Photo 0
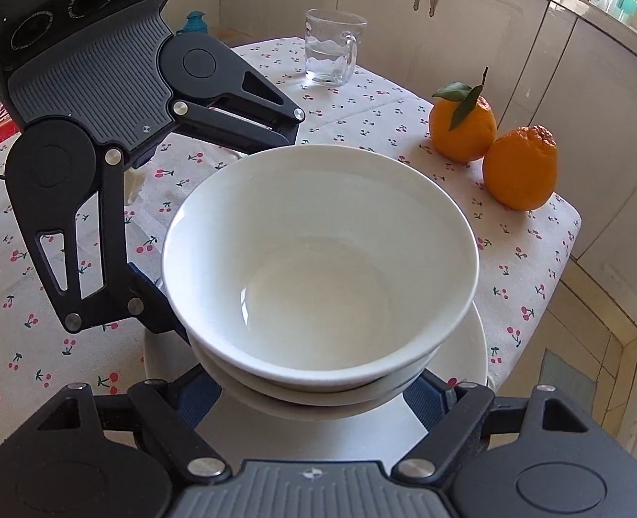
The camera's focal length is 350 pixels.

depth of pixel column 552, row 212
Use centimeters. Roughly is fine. 35 centimetres.
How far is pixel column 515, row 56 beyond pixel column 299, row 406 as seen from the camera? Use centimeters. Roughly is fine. 70 centimetres.
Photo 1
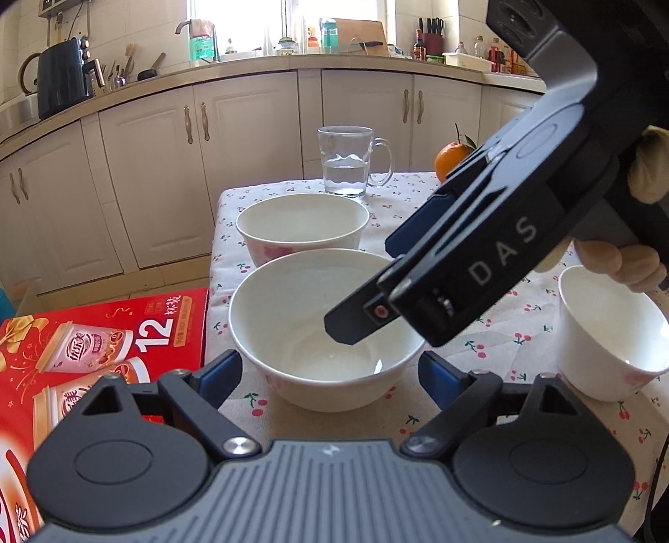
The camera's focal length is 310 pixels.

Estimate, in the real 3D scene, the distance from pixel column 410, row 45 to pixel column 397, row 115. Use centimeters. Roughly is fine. 70 centimetres.
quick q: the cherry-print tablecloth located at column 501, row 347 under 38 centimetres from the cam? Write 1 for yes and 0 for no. 1
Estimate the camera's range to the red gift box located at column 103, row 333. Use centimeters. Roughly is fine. 24 centimetres.
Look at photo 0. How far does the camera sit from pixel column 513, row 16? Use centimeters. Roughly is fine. 72 centimetres.
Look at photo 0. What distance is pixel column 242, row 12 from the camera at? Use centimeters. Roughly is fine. 149 centimetres.
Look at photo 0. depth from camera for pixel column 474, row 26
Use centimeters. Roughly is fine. 83 centimetres.
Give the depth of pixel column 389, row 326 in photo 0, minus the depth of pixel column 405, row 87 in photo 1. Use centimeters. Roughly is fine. -90 centimetres.
